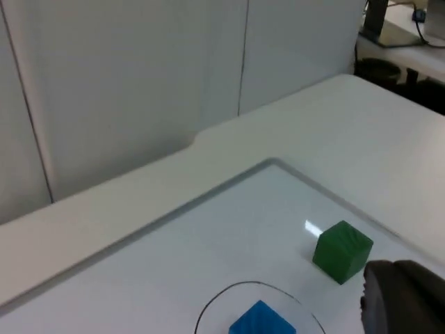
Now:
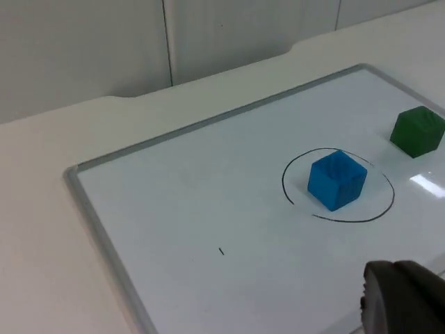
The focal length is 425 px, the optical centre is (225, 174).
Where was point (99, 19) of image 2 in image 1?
out of view
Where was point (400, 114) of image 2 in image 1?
[320, 235]
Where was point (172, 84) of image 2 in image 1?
[52, 200]
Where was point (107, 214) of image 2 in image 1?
out of view
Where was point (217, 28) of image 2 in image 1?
[103, 132]
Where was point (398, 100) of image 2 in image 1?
[313, 202]
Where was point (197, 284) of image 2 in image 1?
out of view
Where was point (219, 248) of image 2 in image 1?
out of view
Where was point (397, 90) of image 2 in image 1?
[311, 190]
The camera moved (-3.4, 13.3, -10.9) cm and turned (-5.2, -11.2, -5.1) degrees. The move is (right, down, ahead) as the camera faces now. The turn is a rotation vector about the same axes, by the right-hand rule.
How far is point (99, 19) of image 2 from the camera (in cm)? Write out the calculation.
Same point in image 1: out of view, so can't triangulate
Estimated depth ~ 67.4 cm
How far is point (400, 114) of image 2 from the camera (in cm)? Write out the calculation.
Same point in image 1: (320, 235)
Lens distortion: small
Corrected for the turn = (320, 235) rotated by (5.2, 11.2, 5.1) degrees = (406, 211)
Shift in y = 211 - 114 = 97 px
Pixels from centre = 211 - 174 = 37 px
Depth = (focal length * move down - pixels from centre * move ahead) / shift = (425 * 13.3 - 37 * (-10.9)) / 97 = (5652.5 - (-403.3)) / 97 = 6055.8 / 97 = 62.4 cm
